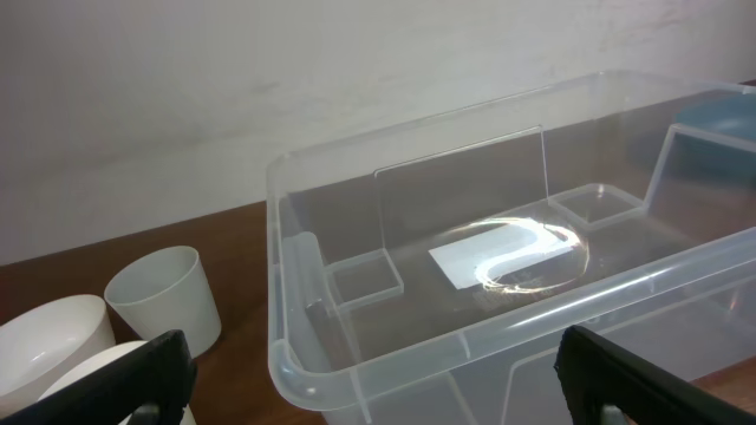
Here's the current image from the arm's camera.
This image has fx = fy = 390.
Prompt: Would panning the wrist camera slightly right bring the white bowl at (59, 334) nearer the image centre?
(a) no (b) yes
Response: (a)

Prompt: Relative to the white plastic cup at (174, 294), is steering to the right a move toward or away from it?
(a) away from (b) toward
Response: (a)

